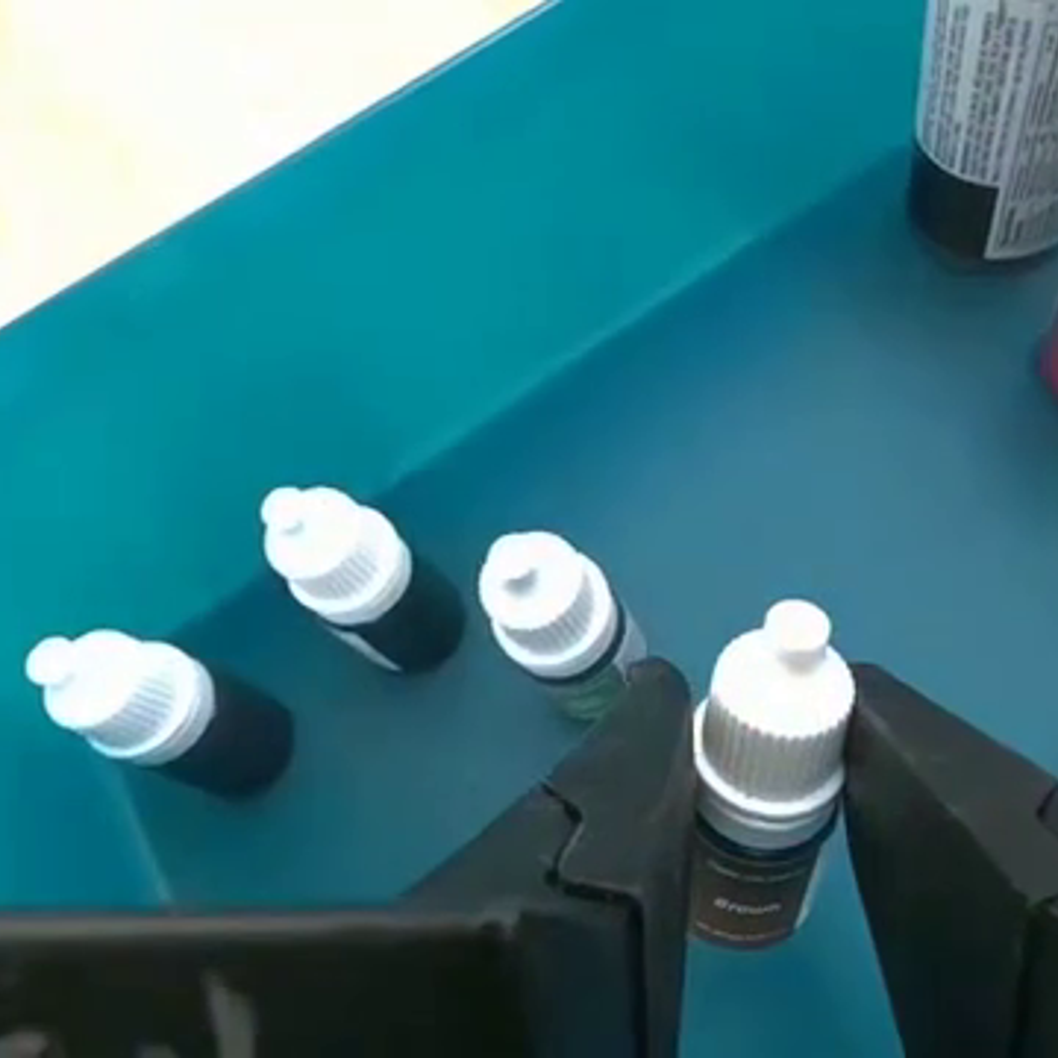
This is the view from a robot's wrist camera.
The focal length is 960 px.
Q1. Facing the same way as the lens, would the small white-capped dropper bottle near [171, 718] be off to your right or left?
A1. left

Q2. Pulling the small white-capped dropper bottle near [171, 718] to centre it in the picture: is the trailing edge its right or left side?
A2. left

